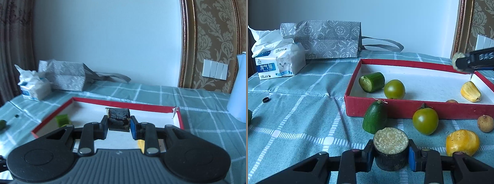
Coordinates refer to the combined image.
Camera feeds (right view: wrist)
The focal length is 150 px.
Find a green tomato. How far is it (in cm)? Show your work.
Pixel: (395, 89)
Edges: (384, 89), (405, 89)
Size in the image = 405 - 384 = 21 px
True size ≈ 3.5 cm
Distance from the camera = focal length × true size / size in the image = 150 × 3.5 / 21 = 25.0 cm
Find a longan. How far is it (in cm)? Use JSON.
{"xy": [485, 123], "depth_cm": 19.9}
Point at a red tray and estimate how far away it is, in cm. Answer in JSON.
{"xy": [462, 110], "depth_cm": 21.6}
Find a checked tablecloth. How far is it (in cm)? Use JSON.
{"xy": [298, 122], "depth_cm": 19.3}
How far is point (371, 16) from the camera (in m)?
0.628
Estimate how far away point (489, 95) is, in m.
0.309
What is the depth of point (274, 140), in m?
0.156
